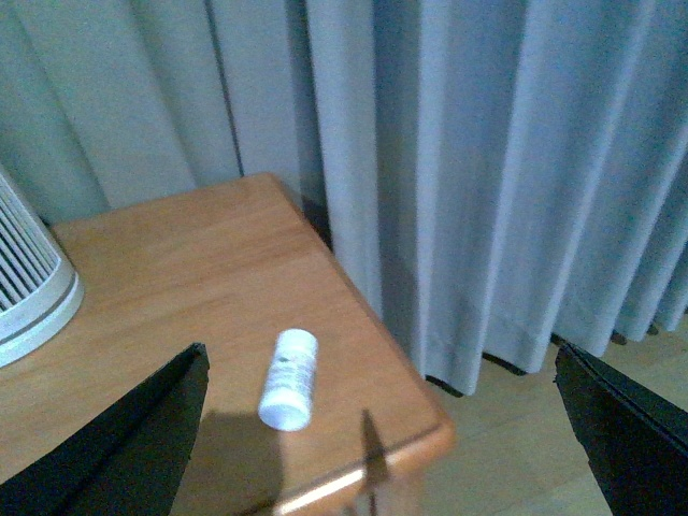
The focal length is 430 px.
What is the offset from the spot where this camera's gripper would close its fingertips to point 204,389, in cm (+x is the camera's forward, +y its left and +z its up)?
(0.2, 4.1, -0.8)

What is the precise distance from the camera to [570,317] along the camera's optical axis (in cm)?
88.0

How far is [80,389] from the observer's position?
0.30 m

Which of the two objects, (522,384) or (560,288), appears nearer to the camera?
(560,288)

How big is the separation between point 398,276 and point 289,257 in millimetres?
267

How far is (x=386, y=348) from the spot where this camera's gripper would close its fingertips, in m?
0.21

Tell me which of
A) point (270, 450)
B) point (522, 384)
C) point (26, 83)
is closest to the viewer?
point (270, 450)

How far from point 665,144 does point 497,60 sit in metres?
0.30

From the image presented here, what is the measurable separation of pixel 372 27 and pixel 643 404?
455 millimetres

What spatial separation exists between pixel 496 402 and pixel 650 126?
0.55 meters

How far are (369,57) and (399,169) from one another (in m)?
0.14

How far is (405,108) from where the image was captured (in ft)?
1.59

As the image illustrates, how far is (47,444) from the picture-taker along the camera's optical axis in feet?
0.87

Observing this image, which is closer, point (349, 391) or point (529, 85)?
point (349, 391)

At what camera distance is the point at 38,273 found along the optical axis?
0.33m

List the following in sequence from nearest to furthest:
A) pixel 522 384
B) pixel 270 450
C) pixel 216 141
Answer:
1. pixel 270 450
2. pixel 216 141
3. pixel 522 384

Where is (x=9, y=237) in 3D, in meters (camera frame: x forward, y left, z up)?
(0.314, 0.248, 0.019)

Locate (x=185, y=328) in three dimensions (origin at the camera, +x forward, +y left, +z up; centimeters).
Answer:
(34.0, 12.6, -5.2)

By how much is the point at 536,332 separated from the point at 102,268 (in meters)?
0.71

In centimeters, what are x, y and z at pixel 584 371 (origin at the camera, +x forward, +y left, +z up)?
(9.0, -5.1, -2.3)

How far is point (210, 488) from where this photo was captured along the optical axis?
0.755ft

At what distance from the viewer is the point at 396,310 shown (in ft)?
2.23

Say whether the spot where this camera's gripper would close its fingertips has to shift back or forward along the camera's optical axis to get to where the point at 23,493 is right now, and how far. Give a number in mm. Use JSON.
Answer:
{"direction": "back", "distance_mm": 41}

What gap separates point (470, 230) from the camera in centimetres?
63.2

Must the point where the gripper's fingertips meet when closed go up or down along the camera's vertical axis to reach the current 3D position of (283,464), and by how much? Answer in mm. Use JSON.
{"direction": "down", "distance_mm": 91}

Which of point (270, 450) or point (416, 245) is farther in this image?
point (416, 245)

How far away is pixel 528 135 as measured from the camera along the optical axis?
555mm
